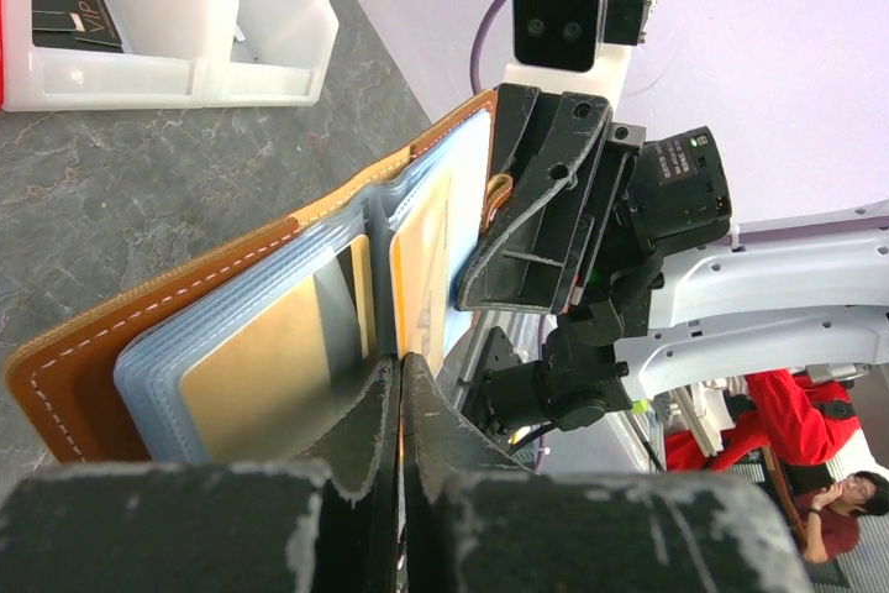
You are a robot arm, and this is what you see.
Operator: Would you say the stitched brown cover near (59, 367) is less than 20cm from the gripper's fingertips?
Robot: Yes
